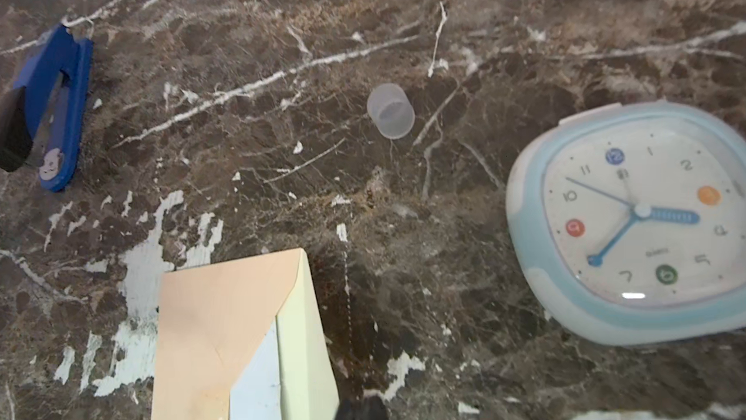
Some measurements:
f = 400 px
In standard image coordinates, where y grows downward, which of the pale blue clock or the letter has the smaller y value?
the pale blue clock
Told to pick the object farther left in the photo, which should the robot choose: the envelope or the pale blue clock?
the envelope
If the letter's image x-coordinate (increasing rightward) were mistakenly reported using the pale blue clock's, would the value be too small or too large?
too large
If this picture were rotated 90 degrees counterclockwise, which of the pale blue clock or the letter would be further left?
the pale blue clock
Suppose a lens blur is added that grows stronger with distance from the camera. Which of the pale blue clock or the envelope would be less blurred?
the pale blue clock
